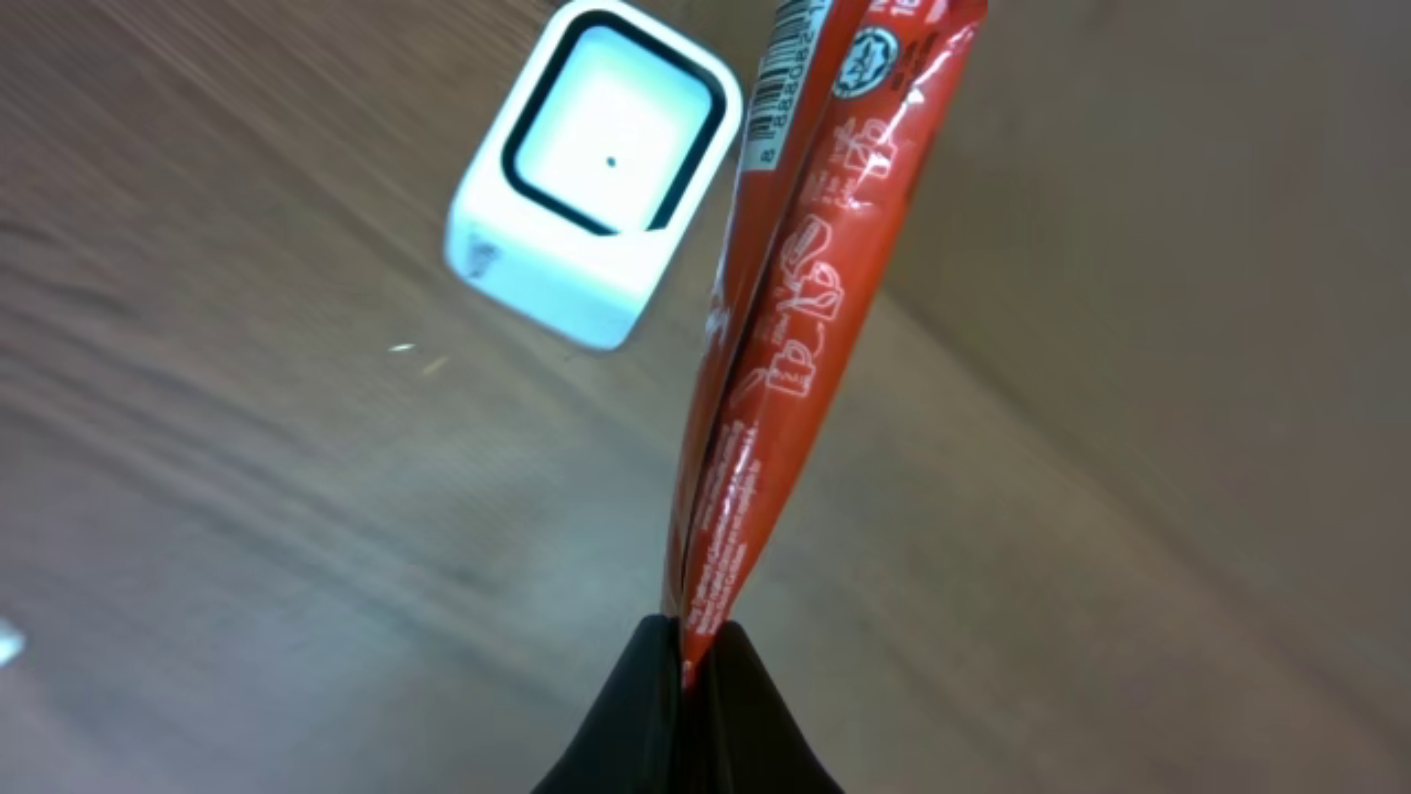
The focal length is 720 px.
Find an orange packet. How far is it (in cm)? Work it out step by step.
Pixel: (898, 76)
Endpoints: (754, 311), (850, 348)
Apparent span = sqrt((850 - 754)**2 + (348 - 311)**2) = 103 px
Actual span ~ 1.2 cm
Depth = focal length * actual span / apparent span = 720 * 1.2 / 103 = 8.4 cm
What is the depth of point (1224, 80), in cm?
23.4
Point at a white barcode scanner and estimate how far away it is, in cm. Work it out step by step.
Pixel: (605, 146)
Endpoints: (496, 117), (688, 220)
Apparent span = sqrt((688 - 496)**2 + (220 - 117)**2) = 218 px
Actual span ~ 8.8 cm
Depth = focal length * actual span / apparent span = 720 * 8.8 / 218 = 29.1 cm
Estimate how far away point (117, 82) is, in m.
0.320
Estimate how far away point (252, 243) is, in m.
0.318
